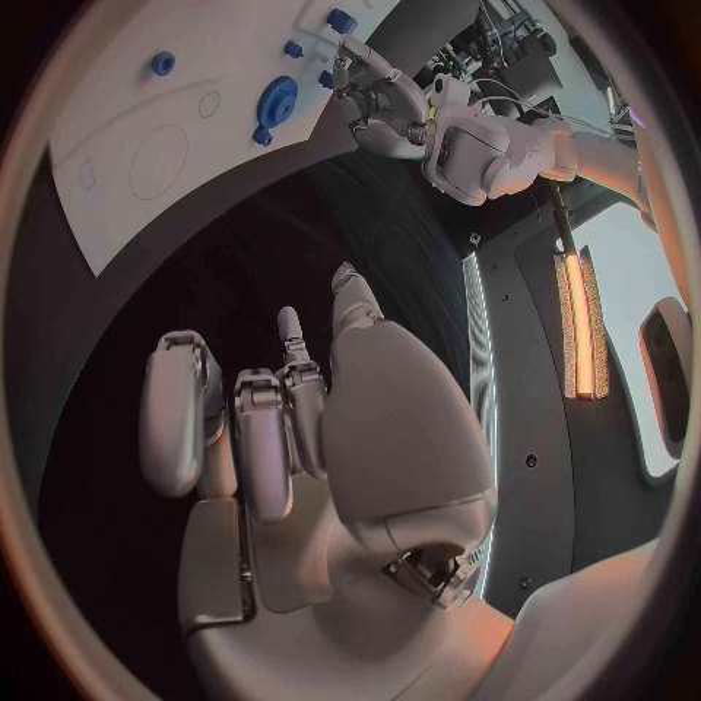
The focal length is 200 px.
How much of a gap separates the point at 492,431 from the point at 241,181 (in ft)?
5.192

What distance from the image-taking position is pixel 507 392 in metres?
1.132

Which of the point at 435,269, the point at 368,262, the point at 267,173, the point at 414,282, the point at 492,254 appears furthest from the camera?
the point at 492,254

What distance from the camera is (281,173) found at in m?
0.341

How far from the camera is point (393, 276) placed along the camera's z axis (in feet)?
3.390

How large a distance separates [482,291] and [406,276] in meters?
1.392

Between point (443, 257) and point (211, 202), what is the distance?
213.5 centimetres

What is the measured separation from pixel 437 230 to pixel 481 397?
1.687 metres

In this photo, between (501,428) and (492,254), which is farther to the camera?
(492,254)

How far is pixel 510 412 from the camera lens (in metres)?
1.045

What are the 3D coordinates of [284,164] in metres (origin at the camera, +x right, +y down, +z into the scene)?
(-0.125, -0.305, 0.324)

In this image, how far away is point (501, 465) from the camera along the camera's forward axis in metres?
0.932

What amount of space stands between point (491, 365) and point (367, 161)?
67.75 inches

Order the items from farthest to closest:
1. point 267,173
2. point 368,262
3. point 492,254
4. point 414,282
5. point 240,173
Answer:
point 492,254, point 414,282, point 368,262, point 267,173, point 240,173

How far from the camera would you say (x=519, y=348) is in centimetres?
119.6

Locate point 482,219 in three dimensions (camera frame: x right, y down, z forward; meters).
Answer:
(1.888, -1.436, 2.096)

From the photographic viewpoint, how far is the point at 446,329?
131.7 cm

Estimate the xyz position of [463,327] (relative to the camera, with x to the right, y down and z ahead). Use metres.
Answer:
(1.103, -0.167, 1.638)

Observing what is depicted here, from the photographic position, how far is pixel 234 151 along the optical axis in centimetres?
17.9

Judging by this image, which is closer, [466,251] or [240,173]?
[240,173]

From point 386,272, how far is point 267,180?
775 mm

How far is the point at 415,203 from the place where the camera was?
1851 millimetres

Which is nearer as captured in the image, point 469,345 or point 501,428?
point 501,428
